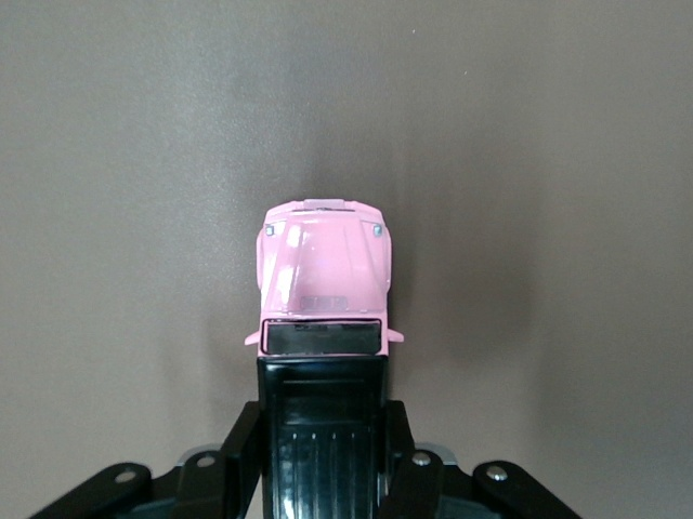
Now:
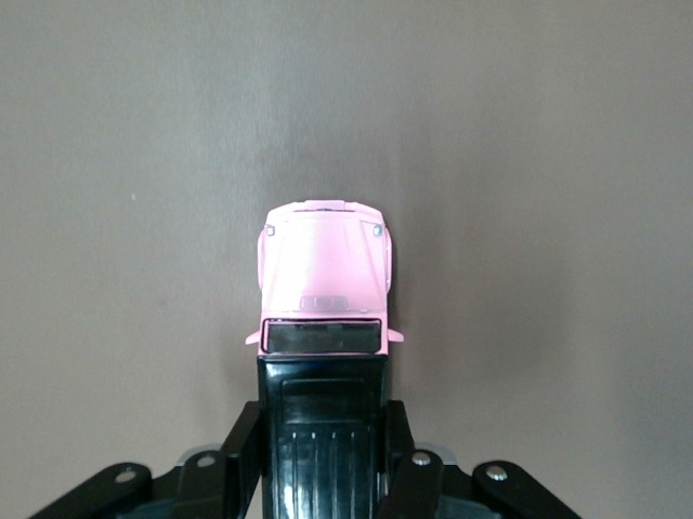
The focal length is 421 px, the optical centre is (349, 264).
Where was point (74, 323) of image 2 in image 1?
out of view
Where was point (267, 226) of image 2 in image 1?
moved
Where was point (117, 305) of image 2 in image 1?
out of view
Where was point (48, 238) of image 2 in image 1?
out of view
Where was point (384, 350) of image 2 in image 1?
moved
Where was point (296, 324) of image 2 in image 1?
moved
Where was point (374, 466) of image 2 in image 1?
moved
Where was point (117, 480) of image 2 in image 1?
on the gripper
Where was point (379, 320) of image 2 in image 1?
moved
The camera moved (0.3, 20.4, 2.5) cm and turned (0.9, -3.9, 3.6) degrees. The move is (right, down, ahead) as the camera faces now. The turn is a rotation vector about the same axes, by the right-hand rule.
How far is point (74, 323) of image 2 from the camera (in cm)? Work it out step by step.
In image 1: out of view, so can't triangulate
Depth by eye ≈ 18.3 cm
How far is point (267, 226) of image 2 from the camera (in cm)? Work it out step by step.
In image 1: it moved, so can't triangulate
Depth by eye ≈ 16.0 cm
